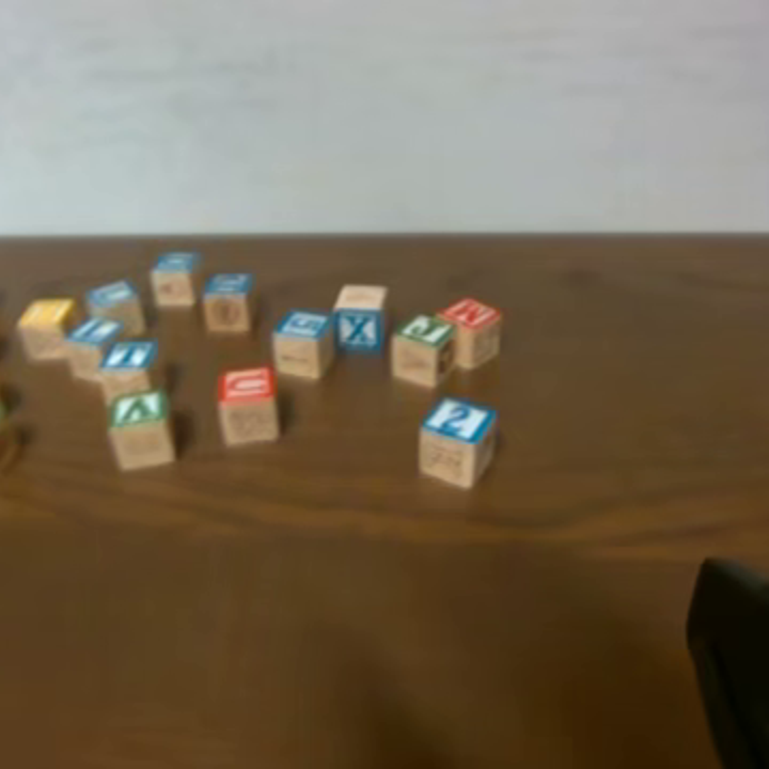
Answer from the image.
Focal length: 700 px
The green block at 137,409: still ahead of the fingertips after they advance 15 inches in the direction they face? No.
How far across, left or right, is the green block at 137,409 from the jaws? 10.1 centimetres left.
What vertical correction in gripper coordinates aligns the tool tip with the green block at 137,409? 9.7 centimetres down.
